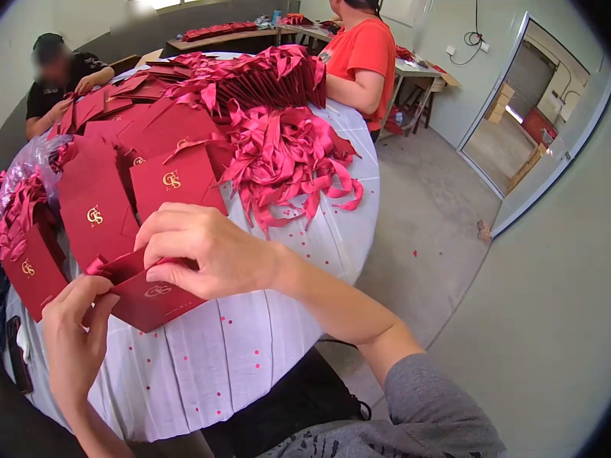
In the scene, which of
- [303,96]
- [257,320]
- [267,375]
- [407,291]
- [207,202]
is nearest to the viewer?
[267,375]

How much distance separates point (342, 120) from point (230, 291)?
53.3 centimetres

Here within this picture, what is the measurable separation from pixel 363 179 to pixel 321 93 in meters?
0.273

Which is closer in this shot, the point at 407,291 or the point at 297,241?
the point at 297,241

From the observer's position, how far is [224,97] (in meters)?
0.427

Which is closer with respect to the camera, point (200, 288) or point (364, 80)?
point (200, 288)

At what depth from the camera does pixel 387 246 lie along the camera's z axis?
1.382 meters

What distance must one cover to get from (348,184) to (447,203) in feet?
5.469

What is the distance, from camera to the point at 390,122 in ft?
5.966

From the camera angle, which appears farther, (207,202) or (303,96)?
(303,96)

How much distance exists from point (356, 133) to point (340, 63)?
297 millimetres

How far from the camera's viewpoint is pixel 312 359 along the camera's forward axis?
17.46 inches

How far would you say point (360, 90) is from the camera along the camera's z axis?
0.577 m

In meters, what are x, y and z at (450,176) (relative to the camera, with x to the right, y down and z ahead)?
(1.371, -0.496, 1.871)

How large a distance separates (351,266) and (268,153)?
227 millimetres

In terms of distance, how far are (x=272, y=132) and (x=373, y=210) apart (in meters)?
0.225

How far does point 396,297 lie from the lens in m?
1.199

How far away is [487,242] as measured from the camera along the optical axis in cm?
150.0

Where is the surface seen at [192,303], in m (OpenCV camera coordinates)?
(-0.144, 0.095, 0.266)

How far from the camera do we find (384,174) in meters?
1.704

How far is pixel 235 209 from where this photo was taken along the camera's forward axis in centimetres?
37.1

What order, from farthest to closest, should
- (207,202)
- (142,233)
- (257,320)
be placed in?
1. (207,202)
2. (257,320)
3. (142,233)

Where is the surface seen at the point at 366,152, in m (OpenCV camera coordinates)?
(0.141, -0.175, 0.506)
